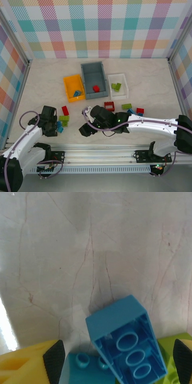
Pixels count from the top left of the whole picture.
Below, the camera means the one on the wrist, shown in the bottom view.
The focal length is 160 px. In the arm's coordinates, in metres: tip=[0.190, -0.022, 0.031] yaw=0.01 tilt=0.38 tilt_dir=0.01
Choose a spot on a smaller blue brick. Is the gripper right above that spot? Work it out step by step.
Smaller blue brick: pixel (85, 365)
Where the gripper would land: (119, 347)
Gap right in the image ~ -0.020 m
Gap up in the image ~ -0.016 m
Image right, in the arm's axes = (cos(yaw), sin(yaw)) = (cos(0.01), sin(0.01)) = (1.000, 0.010)
Image up, in the arm's axes = (-sin(yaw), cos(yaw)) = (-0.010, 1.000)
Move = gap right * image right + gap up * image up = -0.020 * (1.000, 0.010) + (-0.016) * (-0.010, 1.000) = (-0.020, -0.016) m
Target = tip + move = (0.190, -0.022) + (-0.020, -0.016) = (0.170, -0.038) m
Length of the move = sqrt((-0.020)**2 + (-0.016)**2) = 0.026 m
Lined up (within 0.02 m)? 0.026 >= 0.02, so no
